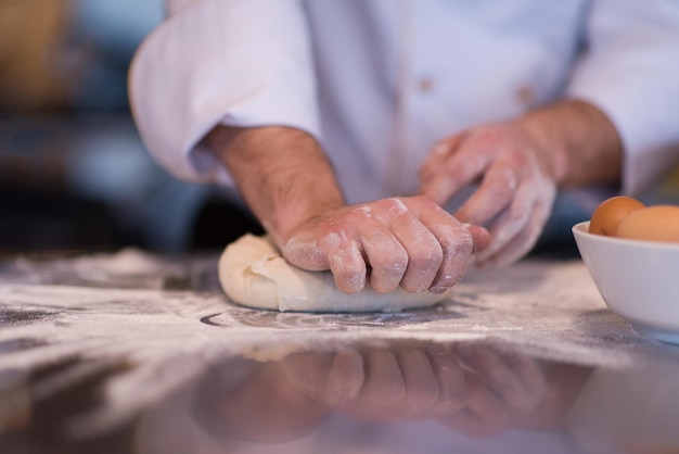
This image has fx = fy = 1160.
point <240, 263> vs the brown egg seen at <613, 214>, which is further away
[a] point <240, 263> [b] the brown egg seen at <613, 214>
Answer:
[a] point <240, 263>
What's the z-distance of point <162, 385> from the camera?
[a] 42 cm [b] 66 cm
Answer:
[b] 66 cm
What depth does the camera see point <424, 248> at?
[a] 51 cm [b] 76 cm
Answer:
[b] 76 cm
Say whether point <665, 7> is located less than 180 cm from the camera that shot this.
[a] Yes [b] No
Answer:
[a] Yes
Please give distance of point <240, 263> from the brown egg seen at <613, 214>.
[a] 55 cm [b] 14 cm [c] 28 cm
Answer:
[c] 28 cm
